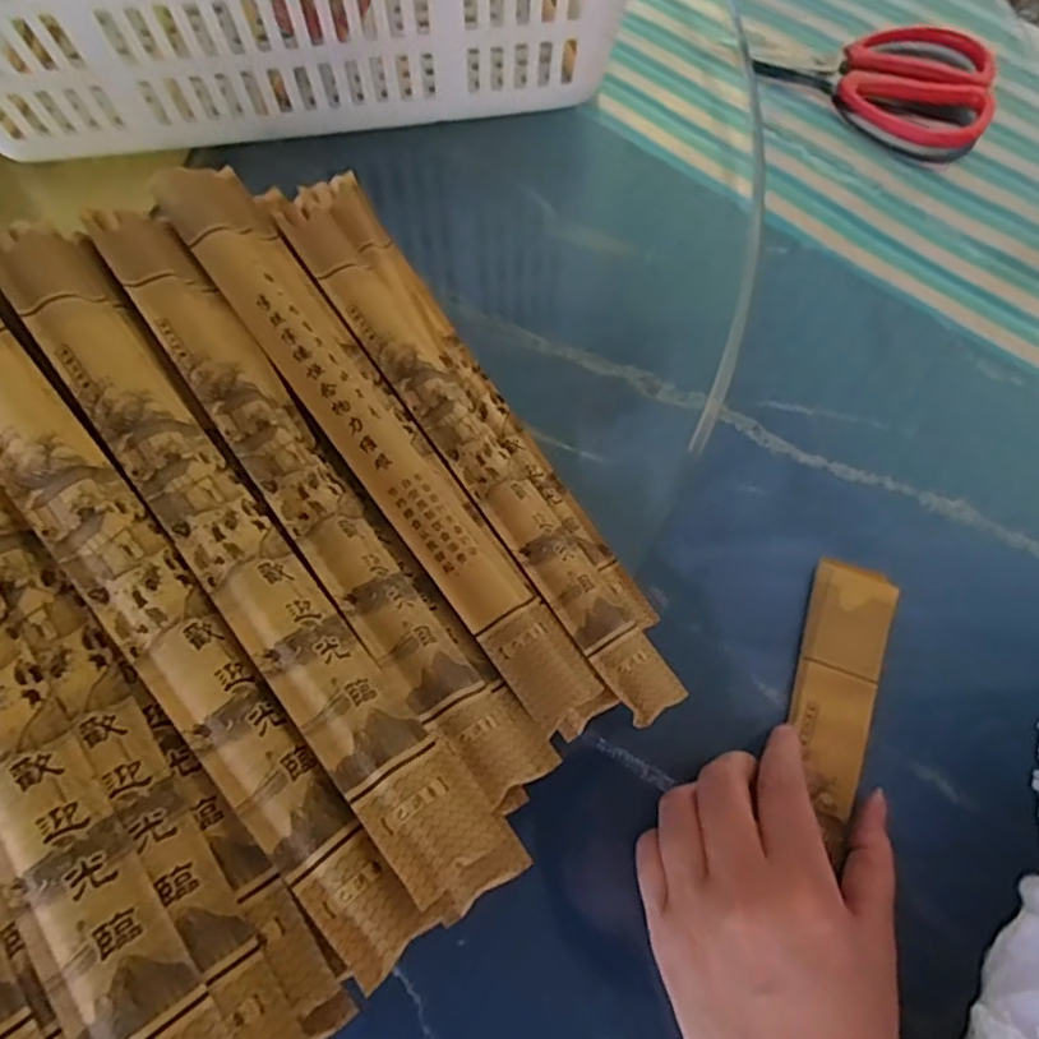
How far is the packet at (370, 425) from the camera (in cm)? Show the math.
Edges: (182, 171), (584, 722)
Physical size: about 25.7 cm
Size in the image = sqrt((584 - 182)^2 + (722 - 171)^2) = 682 px
Focal length: about 750 px
Depth = focal length * physical size / size in the image = 750 * 25.7 / 682 = 28.3 cm
